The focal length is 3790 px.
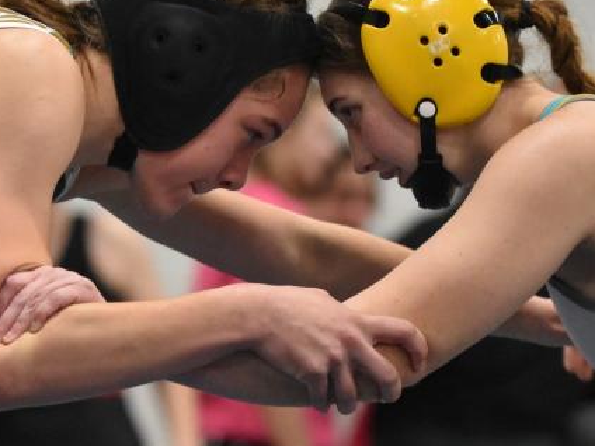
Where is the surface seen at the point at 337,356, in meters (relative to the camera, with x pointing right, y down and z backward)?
(0.04, 0.15, -4.24)

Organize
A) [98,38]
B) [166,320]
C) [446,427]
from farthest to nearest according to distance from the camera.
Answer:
[446,427] → [98,38] → [166,320]

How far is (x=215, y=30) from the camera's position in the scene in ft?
16.6

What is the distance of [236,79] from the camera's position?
5.11 meters

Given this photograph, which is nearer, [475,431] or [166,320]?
[166,320]

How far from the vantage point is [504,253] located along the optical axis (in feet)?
14.4

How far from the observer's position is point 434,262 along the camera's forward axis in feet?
14.4

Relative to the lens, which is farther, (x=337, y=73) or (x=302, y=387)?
(x=337, y=73)

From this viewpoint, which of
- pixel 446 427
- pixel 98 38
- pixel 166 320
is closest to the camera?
pixel 166 320

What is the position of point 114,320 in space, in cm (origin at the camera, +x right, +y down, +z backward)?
(-21, 11, -425)

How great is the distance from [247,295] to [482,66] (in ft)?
2.80

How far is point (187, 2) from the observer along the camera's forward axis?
5.05 meters

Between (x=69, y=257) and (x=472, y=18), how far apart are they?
165 inches

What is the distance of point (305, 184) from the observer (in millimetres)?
10311

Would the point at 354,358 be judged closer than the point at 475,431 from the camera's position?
Yes

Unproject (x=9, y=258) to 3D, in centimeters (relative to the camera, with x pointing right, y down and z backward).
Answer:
(-33, 4, -428)

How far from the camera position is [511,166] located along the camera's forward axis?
14.6 feet

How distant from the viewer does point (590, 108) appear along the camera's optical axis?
181 inches

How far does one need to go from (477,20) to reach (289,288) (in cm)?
85

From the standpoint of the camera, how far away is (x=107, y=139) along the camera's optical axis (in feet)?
16.6

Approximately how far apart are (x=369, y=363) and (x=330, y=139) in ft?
20.1

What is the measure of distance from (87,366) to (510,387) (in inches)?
185

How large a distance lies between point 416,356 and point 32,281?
0.46 meters
